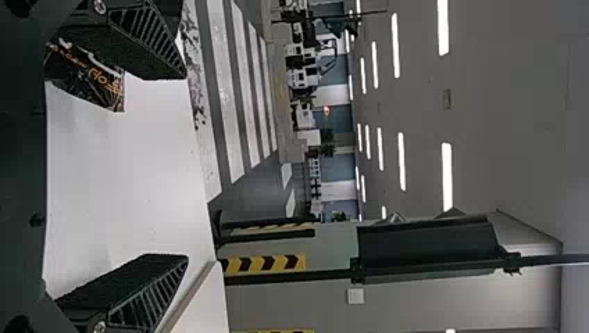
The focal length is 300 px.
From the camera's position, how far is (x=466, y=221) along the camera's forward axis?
1.627 meters

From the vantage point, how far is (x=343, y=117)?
36.909 ft

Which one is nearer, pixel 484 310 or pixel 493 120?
pixel 484 310

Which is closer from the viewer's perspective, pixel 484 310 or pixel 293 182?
pixel 484 310

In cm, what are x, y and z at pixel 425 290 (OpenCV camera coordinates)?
(97.8, 97.2, 231.8)

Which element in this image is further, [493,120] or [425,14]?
[425,14]

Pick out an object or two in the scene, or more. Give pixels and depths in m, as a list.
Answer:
- dark bag [104,83]: 0.319 m

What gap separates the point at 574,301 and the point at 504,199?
959mm

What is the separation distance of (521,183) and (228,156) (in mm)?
2765

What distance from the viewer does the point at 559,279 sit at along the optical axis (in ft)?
7.291

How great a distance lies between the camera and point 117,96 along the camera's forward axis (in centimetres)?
33.9

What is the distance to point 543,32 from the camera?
7.220ft

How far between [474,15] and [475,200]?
1.992 metres

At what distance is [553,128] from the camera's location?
2.173m

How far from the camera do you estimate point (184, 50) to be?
7.605ft

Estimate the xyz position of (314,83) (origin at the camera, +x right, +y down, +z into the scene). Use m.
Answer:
(0.478, -2.519, 9.335)

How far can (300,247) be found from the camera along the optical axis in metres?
2.596

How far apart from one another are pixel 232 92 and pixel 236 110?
8.87 inches
